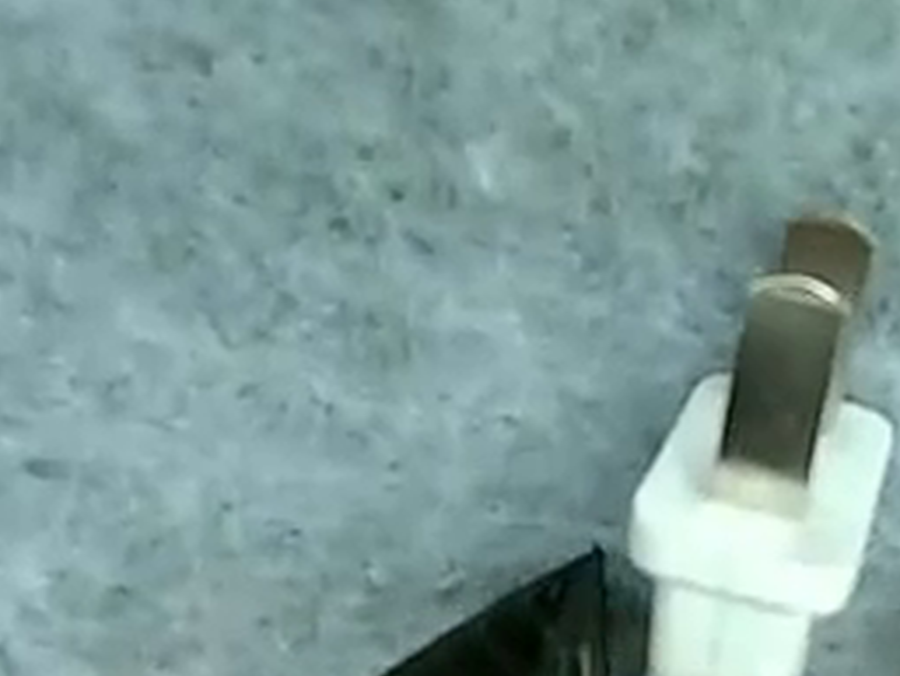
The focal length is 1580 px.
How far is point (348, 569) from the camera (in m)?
0.12
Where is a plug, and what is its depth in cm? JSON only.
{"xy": [754, 499], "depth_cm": 10.1}
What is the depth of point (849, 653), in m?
0.12
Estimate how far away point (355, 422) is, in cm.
11.5
